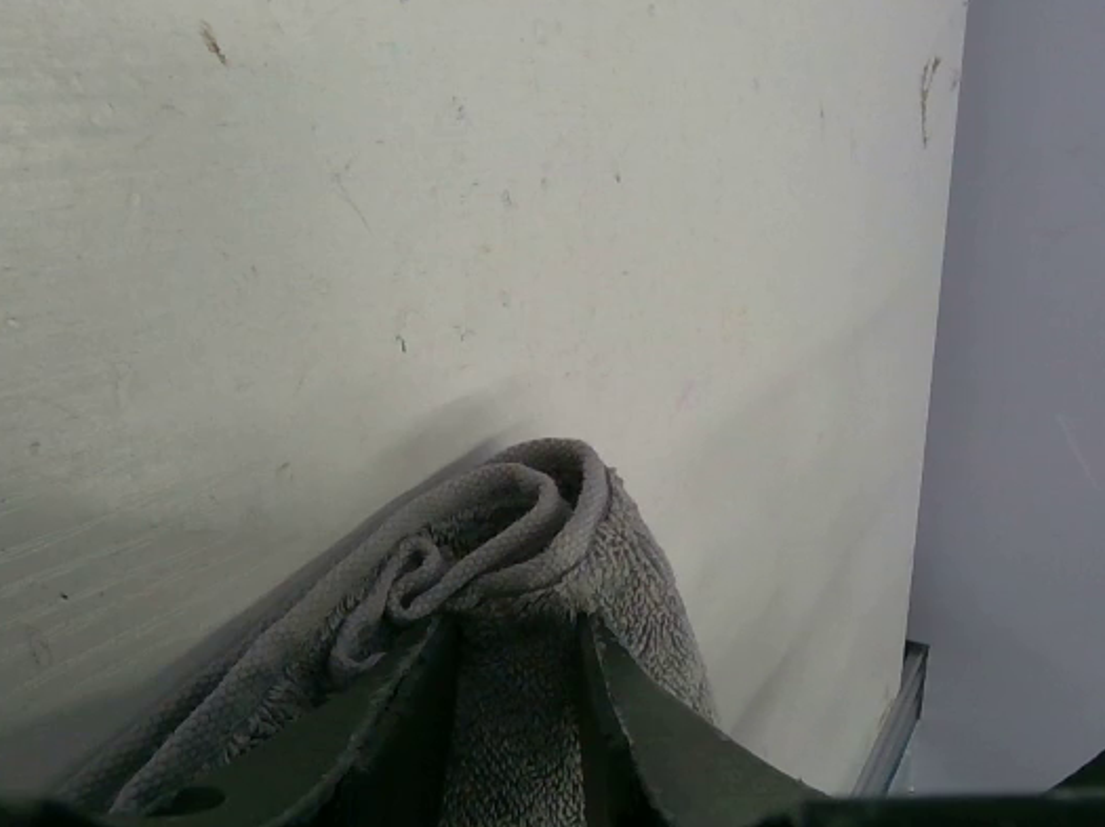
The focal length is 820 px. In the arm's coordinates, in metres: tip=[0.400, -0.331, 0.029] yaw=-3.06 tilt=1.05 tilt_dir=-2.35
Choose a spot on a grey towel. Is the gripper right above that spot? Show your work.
Grey towel: pixel (529, 543)
Where the gripper would land: (513, 622)
Offset right in the image ≈ 0.002 m
Offset up in the image ≈ 0.015 m
Image right, in the arm's axes = (cos(yaw), sin(yaw)) = (cos(-3.06), sin(-3.06)) = (-0.997, -0.082)
Image up, in the arm's axes = (-sin(yaw), cos(yaw)) = (0.082, -0.997)
Move = offset right × image right + offset up × image up = 0.002 × (-0.997, -0.082) + 0.015 × (0.082, -0.997) = (-0.001, -0.015) m
Target = tip + move = (0.400, -0.331) + (-0.001, -0.015) = (0.399, -0.346) m
Length of the move = √((-0.001)² + (-0.015)²) = 0.015 m
Lined up (within 0.02 m)? 0.015 < 0.02, so yes
